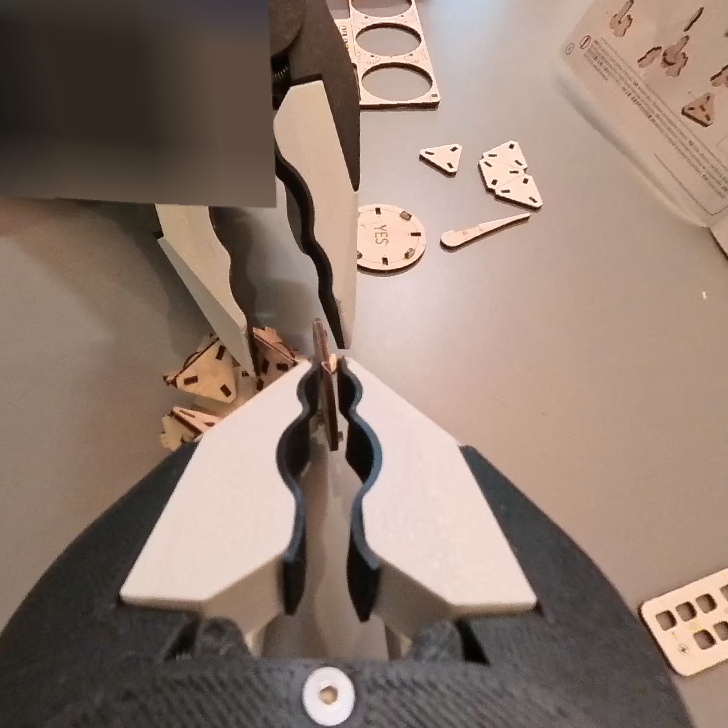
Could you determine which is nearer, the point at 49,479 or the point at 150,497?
the point at 150,497

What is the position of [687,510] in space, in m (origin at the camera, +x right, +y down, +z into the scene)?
(0.137, 0.064, 0.191)

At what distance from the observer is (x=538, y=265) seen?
0.856ft

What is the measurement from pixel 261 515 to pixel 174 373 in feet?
0.394

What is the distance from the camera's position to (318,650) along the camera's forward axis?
0.151 metres

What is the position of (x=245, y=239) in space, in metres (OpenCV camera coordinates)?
(-0.072, -0.072, 0.257)

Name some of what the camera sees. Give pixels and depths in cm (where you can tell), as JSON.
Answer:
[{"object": "grey table", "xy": [540, 413], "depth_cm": 21.1}, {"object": "thin round wooden disc", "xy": [326, 391]}]

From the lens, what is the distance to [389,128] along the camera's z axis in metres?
0.321

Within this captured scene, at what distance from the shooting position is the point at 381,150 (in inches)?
12.14

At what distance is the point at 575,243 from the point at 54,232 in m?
0.310

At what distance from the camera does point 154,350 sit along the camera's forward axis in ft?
0.698

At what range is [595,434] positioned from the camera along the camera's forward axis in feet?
0.680

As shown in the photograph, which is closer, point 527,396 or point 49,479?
point 49,479

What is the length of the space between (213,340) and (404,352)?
95 mm

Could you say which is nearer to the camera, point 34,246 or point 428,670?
point 428,670

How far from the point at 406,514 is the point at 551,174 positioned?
29.5cm

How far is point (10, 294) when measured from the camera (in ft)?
0.735

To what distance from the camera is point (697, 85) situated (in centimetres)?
28.5
